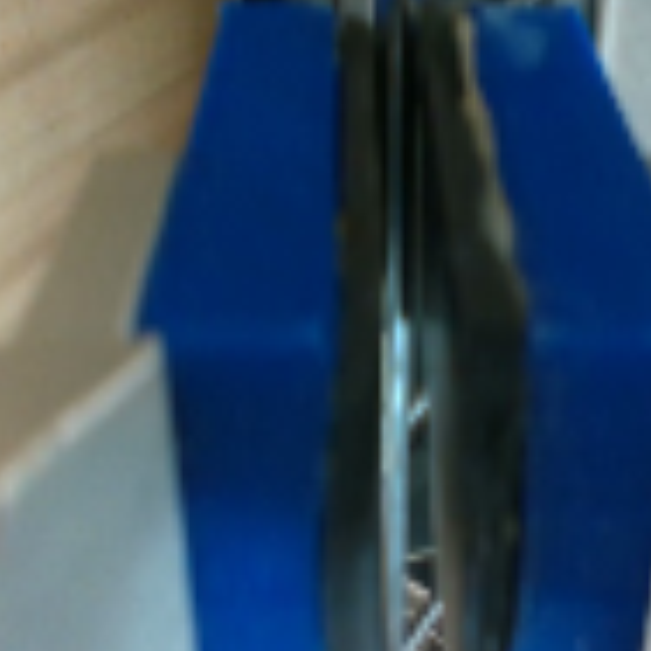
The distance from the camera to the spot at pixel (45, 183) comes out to 161 millimetres.
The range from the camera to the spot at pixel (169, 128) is 182 millimetres.
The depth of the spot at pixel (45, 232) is 163 millimetres.
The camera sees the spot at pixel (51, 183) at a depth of 162 millimetres.
